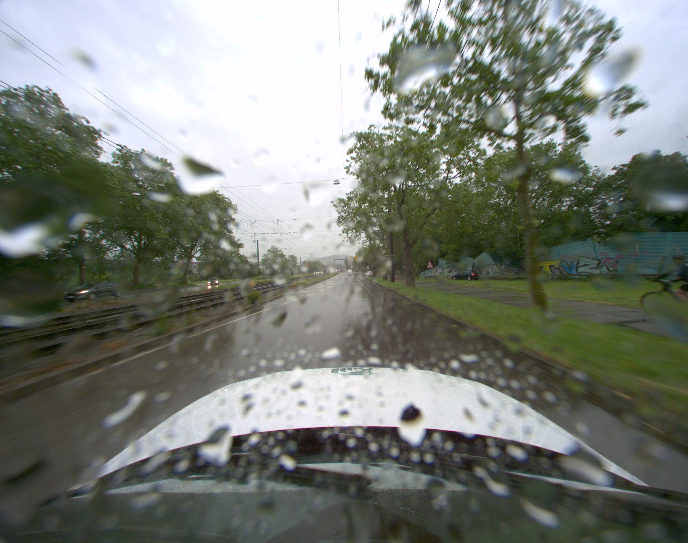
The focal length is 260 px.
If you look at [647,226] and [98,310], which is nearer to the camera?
[98,310]

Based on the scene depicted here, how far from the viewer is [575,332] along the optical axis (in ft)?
17.2

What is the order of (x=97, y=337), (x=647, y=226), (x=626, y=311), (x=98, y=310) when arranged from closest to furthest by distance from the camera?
(x=97, y=337)
(x=626, y=311)
(x=98, y=310)
(x=647, y=226)

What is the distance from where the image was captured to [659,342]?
4.73 meters

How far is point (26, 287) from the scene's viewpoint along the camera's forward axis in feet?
69.3

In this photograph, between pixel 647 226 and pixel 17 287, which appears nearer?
pixel 17 287

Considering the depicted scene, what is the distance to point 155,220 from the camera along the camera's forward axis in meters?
31.8

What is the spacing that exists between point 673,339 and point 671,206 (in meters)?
31.4

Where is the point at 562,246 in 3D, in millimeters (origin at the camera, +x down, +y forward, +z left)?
(-2780, 30563, -25354)

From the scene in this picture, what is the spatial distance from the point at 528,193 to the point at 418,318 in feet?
14.6

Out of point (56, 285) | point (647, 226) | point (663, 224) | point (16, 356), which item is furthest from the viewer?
point (56, 285)

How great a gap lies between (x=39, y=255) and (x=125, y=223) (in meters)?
11.7

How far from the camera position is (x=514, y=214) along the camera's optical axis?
33.8 meters

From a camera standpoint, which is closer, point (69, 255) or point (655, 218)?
point (655, 218)

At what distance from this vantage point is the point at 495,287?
17.9 metres

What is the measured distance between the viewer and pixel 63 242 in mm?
27694

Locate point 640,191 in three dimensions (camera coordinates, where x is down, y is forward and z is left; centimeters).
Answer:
(-779, 2569, -2907)

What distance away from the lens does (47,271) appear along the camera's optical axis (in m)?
23.0

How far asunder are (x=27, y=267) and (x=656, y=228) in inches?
2237

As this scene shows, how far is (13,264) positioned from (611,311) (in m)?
37.5

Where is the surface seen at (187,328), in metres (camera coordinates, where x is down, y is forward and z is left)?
(1.47, 6.60, 4.13)

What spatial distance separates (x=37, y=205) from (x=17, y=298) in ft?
28.0

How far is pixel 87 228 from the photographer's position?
98.8ft
